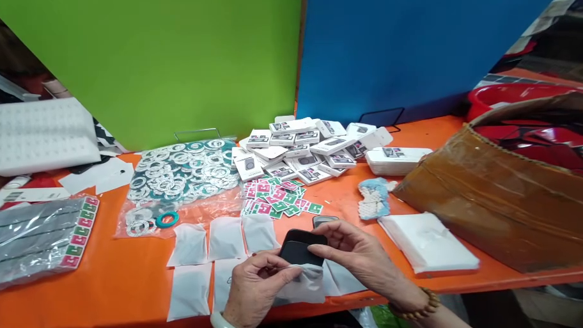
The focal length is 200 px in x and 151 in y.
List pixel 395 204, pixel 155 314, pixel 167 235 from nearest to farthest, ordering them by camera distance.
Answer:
pixel 155 314, pixel 167 235, pixel 395 204

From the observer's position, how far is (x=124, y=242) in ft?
1.222

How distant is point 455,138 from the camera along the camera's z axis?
396mm

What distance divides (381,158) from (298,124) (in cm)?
25.0

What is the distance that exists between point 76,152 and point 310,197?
770 mm

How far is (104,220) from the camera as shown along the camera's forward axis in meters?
0.423

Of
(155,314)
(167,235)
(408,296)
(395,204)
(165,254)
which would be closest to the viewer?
(408,296)

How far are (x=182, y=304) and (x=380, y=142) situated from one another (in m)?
0.664

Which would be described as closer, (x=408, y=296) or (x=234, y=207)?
(x=408, y=296)

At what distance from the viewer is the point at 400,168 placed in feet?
1.885

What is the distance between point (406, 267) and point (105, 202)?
2.447 ft

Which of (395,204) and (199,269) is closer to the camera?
(199,269)

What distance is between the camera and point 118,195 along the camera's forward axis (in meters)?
0.493

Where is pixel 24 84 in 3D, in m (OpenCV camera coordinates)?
(-2.105, -0.860, 1.354)

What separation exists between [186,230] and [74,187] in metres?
0.476

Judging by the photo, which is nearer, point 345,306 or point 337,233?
point 337,233

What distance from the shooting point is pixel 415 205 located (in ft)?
1.671

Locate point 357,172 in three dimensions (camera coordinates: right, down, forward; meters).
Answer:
(0.177, 0.035, 0.621)

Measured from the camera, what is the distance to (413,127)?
0.878 metres

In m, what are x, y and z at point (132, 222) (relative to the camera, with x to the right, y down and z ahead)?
(-0.395, 0.190, 0.419)

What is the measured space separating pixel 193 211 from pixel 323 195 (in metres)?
0.335

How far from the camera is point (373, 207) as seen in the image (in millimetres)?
498

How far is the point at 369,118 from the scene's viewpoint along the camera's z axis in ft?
2.553
